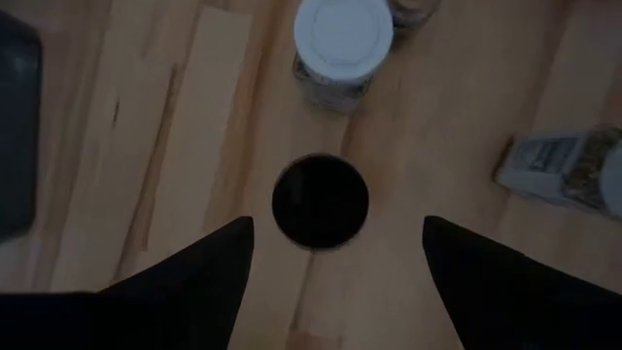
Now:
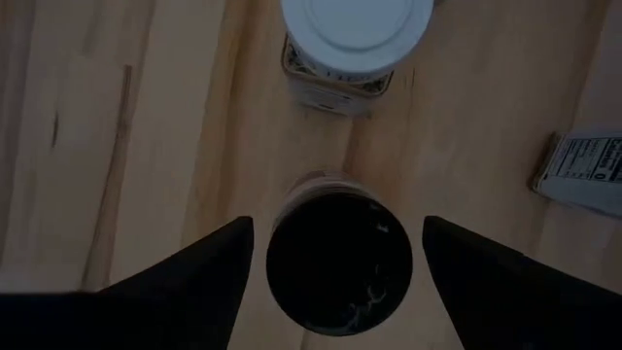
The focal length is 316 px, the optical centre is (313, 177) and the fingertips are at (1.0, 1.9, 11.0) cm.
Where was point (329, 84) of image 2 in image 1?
[326, 87]
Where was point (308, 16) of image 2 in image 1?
[310, 40]
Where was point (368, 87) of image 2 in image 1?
[354, 91]
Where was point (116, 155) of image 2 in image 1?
[159, 138]
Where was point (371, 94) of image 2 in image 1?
[356, 96]
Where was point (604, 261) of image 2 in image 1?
[556, 242]
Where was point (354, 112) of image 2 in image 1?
[348, 110]
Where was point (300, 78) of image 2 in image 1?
[306, 81]
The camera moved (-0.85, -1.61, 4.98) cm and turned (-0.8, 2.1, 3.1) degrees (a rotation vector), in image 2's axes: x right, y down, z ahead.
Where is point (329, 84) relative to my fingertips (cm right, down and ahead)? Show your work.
In image 1: (326, 87)
Lens distortion: small
With the camera's turn undone = (326, 87) rotated by (0.8, -2.1, -3.1) degrees = (309, 82)
Disparity in x = 309 - 329 = -20 px
Pixels from centre = 309 - 313 = -4 px
Depth = (focal length · move right - pixels from centre · move ahead) / disparity = (316 · (-0.85) - (-4) · 4.98) / (-20) = (-268.6 - (-19.92)) / (-20) = -248.68 / (-20) = 12.4 cm
Right of the camera = (x - centre x) · depth / focal length = (329 - 313) · 12.4 / 316 = 0.6 cm
Down from the camera = (y - centre y) · depth / focal length = (84 - 177) · 12.4 / 316 = -3.6 cm
Offset = (right, down, depth) - fingertips = (0.6, -3.6, 12.4) - (1.0, 1.9, 11.0) = (-0.4, -5.5, 1.4) cm
Would closing now pinch that exact spot? no
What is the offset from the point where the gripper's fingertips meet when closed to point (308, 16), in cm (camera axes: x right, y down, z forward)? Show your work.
In image 1: (310, 40)
Lens distortion: small
With the camera's turn undone = (310, 40) rotated by (0.8, -2.1, -3.1) degrees = (291, 35)
Disparity in y = 35 - 16 = 19 px
Pixels from centre = 35 - 177 = -142 px
Depth = (focal length · move down - pixels from centre · move ahead) / disparity = (316 · (-1.61) - (-142) · 4.98) / 19 = (-508.76 - (-707.16)) / 19 = 198.4 / 19 = 10.4 cm
Right of the camera = (x - centre x) · depth / focal length = (308 - 313) · 10.4 / 316 = -0.2 cm
Down from the camera = (y - centre y) · depth / focal length = (16 - 177) · 10.4 / 316 = -5.3 cm
Offset = (right, down, depth) - fingertips = (-0.2, -5.3, 10.4) - (1.0, 1.9, 11.0) = (-1.2, -7.2, -0.6) cm
Would closing now pinch that exact spot? no
